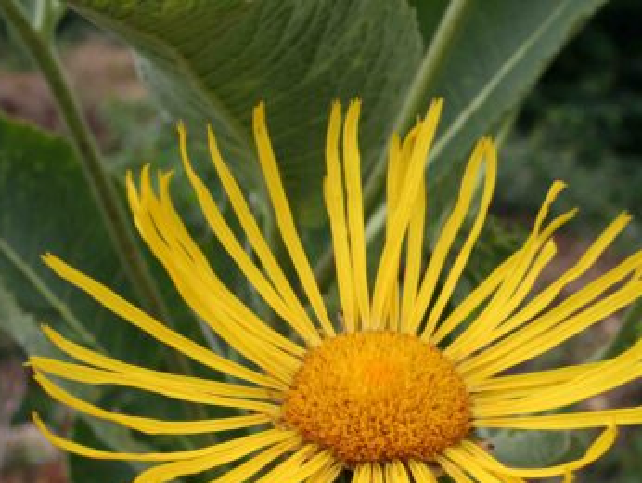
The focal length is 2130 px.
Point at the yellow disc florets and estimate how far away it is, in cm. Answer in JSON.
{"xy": [379, 398], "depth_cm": 24.1}
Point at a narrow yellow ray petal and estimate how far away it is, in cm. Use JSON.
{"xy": [147, 385], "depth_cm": 24.4}
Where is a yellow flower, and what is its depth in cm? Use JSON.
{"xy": [375, 379], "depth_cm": 24.4}
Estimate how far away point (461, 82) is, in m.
0.324
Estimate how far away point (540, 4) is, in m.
0.324
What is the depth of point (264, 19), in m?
0.247
